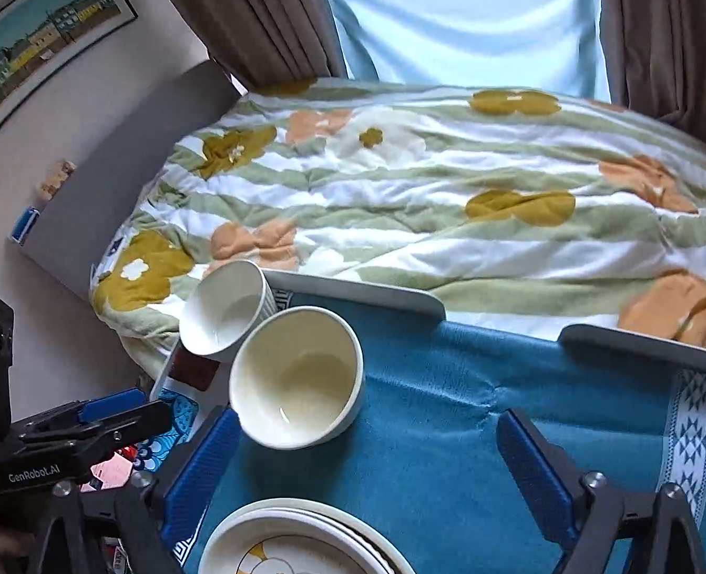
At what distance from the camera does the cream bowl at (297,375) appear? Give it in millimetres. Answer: 275 mm
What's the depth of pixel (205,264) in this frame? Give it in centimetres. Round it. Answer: 74 cm
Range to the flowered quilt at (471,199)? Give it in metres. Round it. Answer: 0.60 m
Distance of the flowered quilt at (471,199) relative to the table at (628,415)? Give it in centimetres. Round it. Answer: 52 cm
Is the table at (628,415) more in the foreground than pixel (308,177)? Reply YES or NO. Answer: YES
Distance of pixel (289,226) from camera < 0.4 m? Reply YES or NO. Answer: NO
